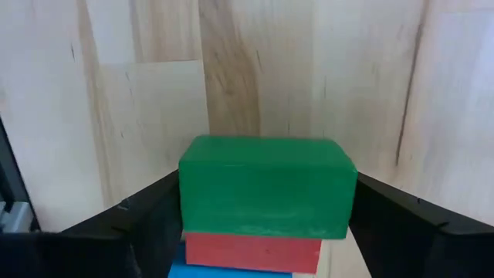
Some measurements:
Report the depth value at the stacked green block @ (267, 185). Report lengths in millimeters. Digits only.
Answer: 86
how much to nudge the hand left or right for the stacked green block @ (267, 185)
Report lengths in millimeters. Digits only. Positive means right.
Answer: -3
